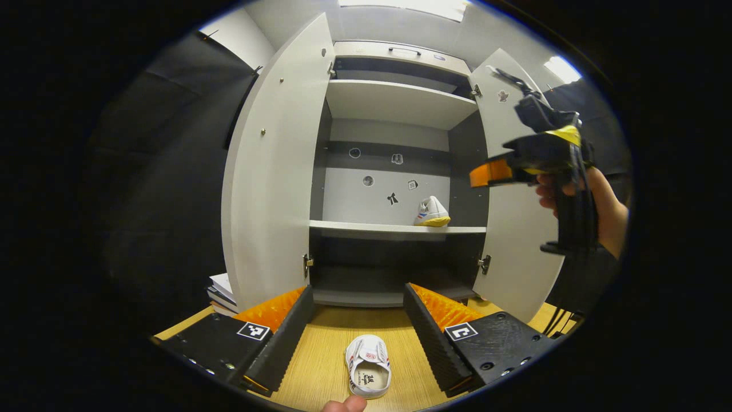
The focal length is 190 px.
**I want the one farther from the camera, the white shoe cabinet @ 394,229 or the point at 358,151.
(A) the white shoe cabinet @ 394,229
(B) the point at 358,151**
B

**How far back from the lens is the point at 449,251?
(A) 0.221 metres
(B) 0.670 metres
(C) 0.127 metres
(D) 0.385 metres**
B

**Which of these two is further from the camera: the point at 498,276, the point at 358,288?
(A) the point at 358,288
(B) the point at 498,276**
A

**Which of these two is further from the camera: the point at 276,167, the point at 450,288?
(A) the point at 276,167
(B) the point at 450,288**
B

